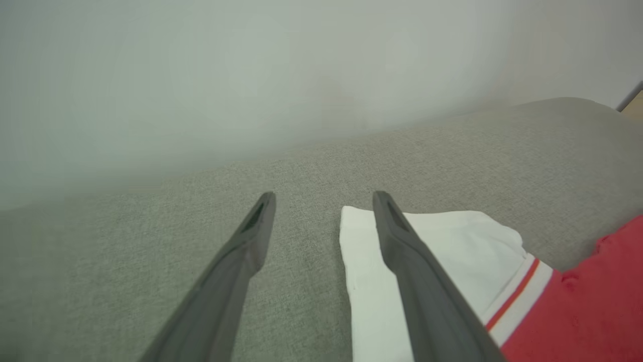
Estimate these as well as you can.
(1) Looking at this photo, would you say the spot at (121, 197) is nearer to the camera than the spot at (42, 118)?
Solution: yes
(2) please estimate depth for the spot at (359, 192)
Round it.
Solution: approximately 24 cm
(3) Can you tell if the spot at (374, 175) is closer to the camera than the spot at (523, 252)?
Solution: no
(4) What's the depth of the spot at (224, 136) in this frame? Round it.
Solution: approximately 36 cm
